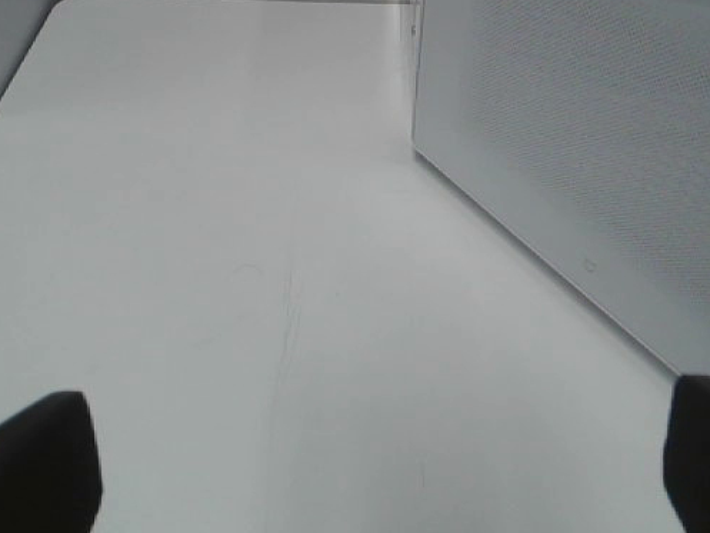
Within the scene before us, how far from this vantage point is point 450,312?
1.478 feet

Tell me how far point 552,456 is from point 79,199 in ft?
1.217

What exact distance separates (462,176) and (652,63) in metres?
0.194

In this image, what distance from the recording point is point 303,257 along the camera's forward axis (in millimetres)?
484

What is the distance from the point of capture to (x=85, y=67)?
633mm

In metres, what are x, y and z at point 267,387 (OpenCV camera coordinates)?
(-0.051, 0.071, 0.418)

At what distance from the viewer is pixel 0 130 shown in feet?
1.891

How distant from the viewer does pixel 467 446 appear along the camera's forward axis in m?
0.390

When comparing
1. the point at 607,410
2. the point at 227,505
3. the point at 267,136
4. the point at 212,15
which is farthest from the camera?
the point at 212,15

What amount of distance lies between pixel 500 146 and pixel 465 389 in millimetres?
158

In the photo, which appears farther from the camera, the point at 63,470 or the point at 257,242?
the point at 257,242

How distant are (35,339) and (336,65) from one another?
344mm

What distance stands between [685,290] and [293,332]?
0.749 ft

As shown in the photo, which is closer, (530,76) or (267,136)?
(530,76)

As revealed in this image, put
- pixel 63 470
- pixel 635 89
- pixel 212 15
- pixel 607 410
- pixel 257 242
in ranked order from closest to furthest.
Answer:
pixel 63 470 → pixel 635 89 → pixel 607 410 → pixel 257 242 → pixel 212 15

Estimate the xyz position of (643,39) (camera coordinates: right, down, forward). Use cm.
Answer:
(13.5, -10.7, 32.6)

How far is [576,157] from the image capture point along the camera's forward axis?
39.9 centimetres

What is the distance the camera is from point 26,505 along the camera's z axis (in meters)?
0.101

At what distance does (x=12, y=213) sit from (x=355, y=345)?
0.882 feet

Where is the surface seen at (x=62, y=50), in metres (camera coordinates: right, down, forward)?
(-0.262, -0.193, 0.650)

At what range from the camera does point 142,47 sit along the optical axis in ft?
2.141

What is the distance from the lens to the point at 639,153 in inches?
14.10

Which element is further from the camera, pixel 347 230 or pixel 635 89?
pixel 347 230
